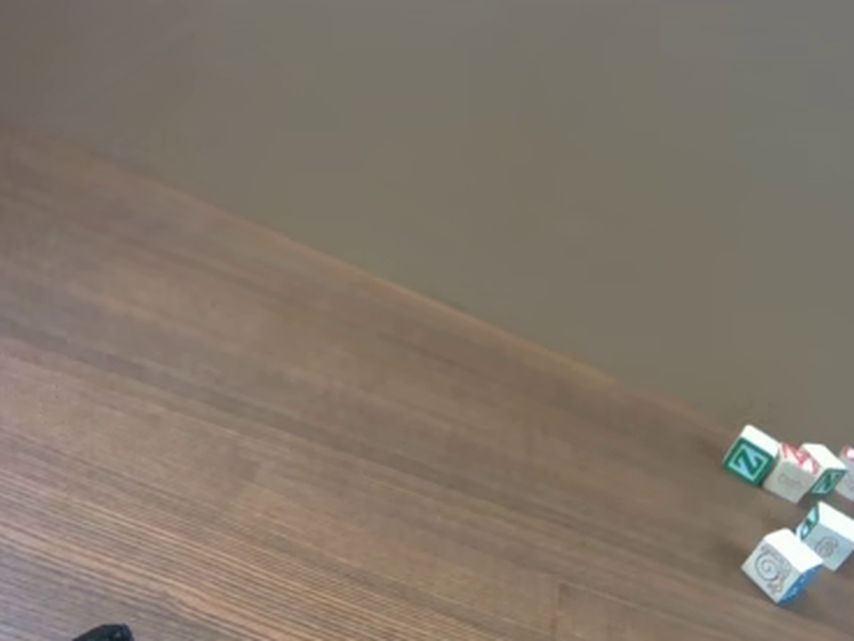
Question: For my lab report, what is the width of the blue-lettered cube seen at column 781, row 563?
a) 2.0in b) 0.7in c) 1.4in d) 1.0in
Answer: c

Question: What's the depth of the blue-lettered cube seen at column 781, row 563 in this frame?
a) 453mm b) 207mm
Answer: a

